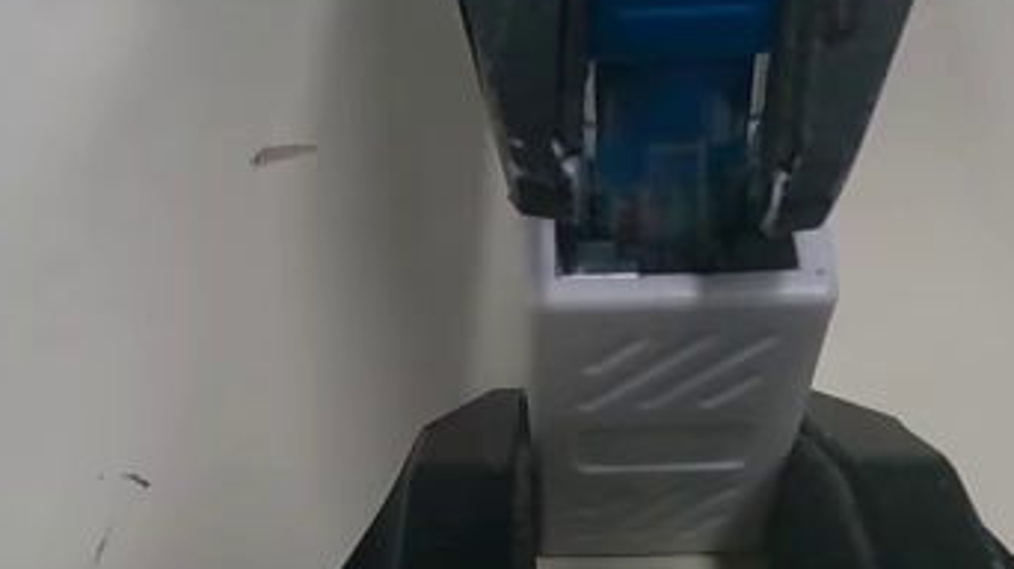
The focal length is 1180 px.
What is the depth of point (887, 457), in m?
0.078
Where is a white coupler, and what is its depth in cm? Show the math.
Location: (680, 398)
Edge pixels: (529, 389), (807, 395)
Size in the image = √((807 − 529)² + (395 − 389)²) = 278 px
Actual size ≈ 1.9 cm
Distance from the camera = focal length × actual size / size in the image = 1180 × 1.9 / 278 = 8.1 cm
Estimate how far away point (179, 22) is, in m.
0.138
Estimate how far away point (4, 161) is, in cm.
12.5
